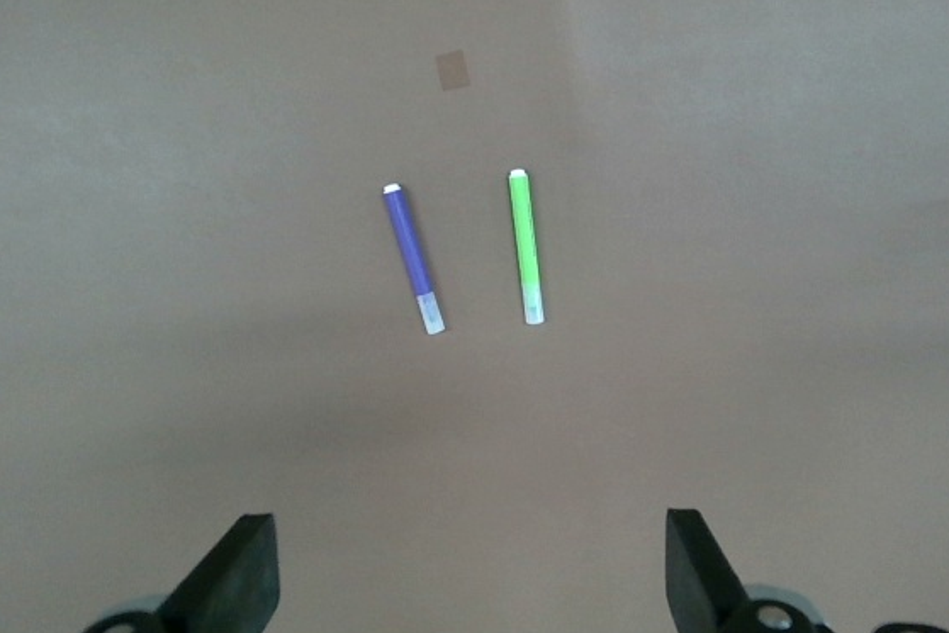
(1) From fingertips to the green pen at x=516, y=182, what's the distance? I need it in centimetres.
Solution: Close to 41.4 cm.
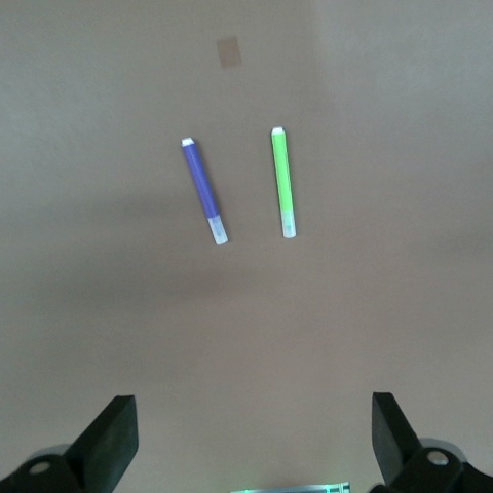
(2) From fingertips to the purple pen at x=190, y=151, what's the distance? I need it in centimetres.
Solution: Close to 36.7 cm.
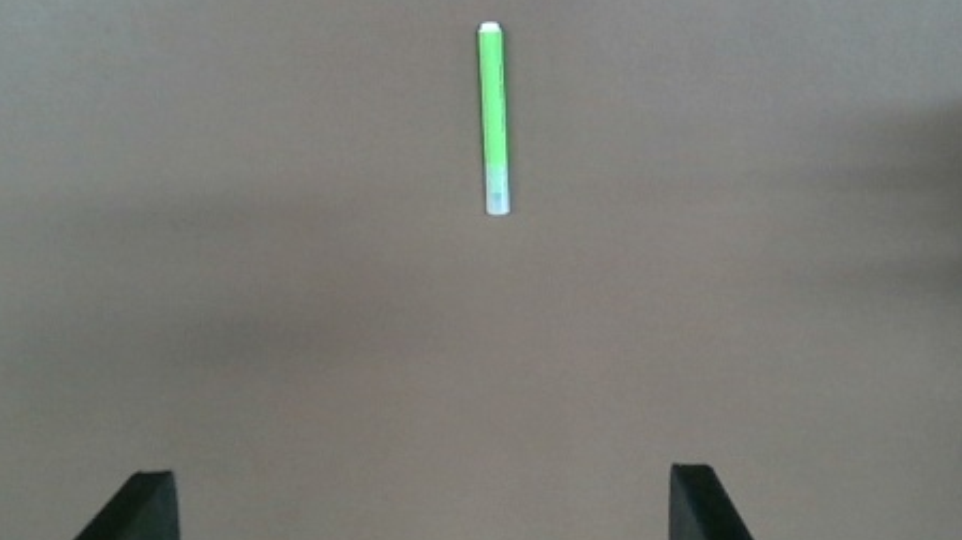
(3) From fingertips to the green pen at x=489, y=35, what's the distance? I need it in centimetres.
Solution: Close to 43.1 cm.
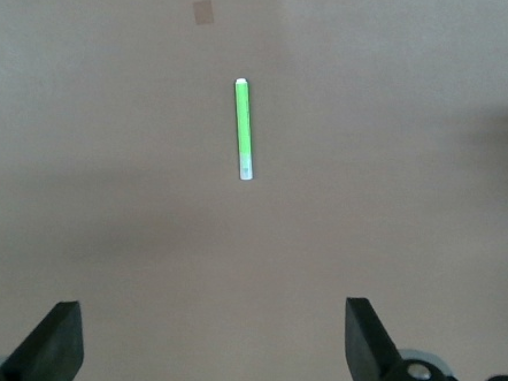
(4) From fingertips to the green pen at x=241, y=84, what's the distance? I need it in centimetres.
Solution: Close to 43.6 cm.
